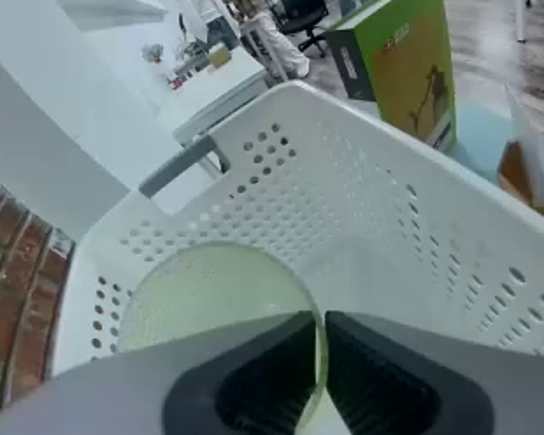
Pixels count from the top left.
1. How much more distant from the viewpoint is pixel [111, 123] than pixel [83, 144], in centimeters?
12.0
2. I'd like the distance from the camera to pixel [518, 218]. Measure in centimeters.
6.3
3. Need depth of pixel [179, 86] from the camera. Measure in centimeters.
144.1
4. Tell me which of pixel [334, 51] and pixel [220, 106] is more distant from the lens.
pixel [220, 106]
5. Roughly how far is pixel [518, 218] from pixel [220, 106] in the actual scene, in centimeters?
107.9
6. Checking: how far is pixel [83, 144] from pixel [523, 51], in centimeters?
255.7
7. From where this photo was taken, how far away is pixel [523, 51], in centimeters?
118.4
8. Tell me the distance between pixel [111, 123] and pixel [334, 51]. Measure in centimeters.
57.1
